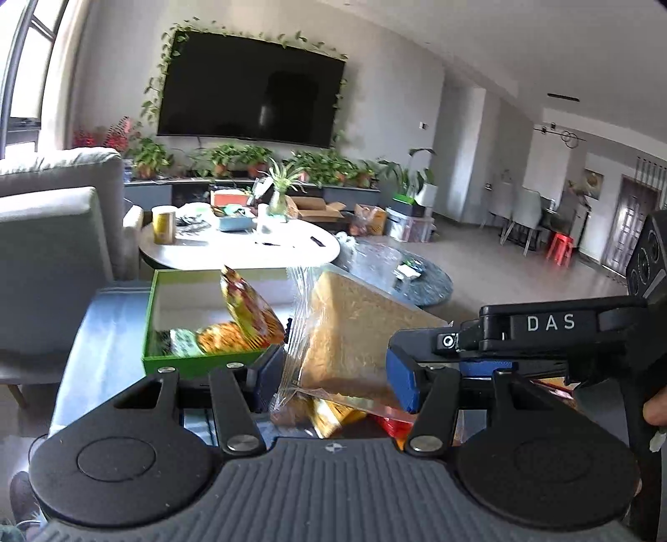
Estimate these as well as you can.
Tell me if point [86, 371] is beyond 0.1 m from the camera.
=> yes
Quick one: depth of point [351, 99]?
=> 2.47 m
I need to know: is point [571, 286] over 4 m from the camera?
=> no
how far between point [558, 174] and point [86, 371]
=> 5.42 m
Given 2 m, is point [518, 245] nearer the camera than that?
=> no
